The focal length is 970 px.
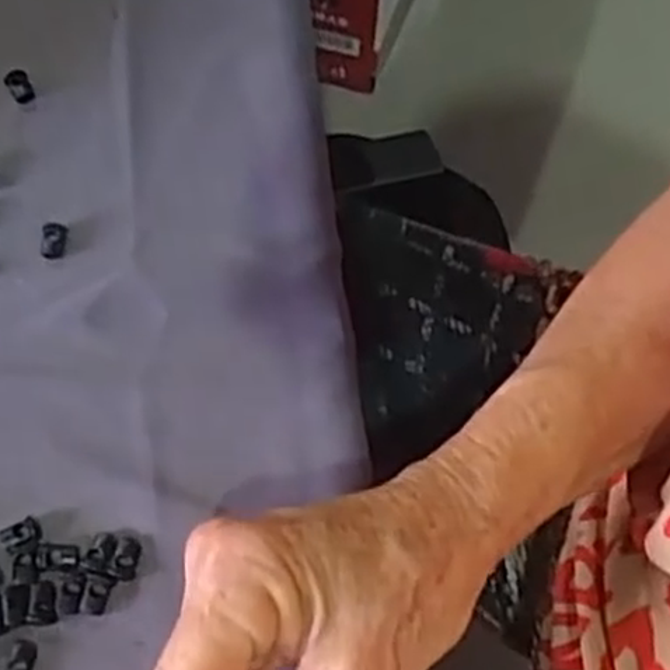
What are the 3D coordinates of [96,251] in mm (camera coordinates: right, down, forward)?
(-97, -34, 394)

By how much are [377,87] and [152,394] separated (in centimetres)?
77.1

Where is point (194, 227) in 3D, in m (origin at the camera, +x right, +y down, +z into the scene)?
(-0.058, -0.043, 0.398)

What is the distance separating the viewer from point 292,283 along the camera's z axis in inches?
15.36

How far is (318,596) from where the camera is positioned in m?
0.249

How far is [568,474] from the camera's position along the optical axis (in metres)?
0.294

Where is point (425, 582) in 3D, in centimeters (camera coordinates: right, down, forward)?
(2.4, 6.6, 25.9)

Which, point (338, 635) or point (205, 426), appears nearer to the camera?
point (338, 635)

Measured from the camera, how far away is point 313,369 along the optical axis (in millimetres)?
373

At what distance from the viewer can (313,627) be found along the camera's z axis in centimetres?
24.9

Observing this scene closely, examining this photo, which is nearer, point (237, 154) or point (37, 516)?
point (37, 516)

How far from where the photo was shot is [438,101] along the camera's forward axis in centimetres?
109.3

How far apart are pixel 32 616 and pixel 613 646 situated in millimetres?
199

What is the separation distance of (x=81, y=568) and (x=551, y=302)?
249 millimetres

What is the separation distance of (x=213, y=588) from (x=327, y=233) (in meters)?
0.191

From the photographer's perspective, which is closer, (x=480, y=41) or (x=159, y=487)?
(x=159, y=487)

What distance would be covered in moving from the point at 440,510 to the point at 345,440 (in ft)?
0.308

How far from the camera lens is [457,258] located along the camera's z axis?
0.474 metres

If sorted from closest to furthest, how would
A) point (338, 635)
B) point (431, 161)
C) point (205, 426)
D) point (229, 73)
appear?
point (338, 635) → point (205, 426) → point (229, 73) → point (431, 161)

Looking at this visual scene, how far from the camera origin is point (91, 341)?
37.4cm

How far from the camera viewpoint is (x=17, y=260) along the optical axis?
15.34 inches

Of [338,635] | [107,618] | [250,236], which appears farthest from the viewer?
[250,236]

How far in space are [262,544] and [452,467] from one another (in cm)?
6.6
